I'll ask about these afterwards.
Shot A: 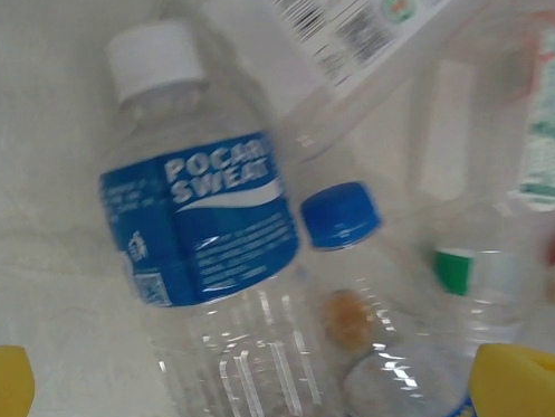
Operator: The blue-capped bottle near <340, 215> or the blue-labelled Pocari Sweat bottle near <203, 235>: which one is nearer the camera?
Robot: The blue-labelled Pocari Sweat bottle
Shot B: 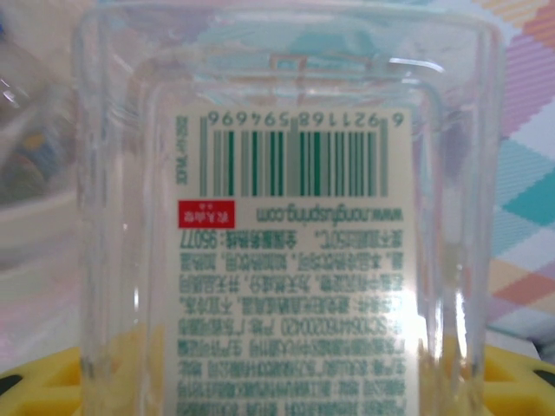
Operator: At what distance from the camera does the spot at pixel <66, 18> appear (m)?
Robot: ~0.287 meters
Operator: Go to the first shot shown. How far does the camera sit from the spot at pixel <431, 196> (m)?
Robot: ~0.249 meters
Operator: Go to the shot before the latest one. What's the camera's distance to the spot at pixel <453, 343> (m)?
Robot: ~0.209 meters
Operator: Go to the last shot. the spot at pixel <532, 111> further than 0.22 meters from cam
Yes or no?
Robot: Yes
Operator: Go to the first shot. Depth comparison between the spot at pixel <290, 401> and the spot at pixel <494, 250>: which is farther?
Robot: The spot at pixel <494, 250>
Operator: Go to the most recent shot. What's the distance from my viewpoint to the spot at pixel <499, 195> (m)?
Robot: ~0.455 meters
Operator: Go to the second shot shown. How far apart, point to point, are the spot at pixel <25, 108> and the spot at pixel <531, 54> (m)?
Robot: ~0.491 meters
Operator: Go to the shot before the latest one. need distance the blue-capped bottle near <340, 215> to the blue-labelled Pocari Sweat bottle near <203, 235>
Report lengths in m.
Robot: ~0.064 meters
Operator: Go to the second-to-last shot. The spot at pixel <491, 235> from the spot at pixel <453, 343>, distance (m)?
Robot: ~0.053 meters
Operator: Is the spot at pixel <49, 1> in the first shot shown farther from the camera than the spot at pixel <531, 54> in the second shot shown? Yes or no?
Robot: No
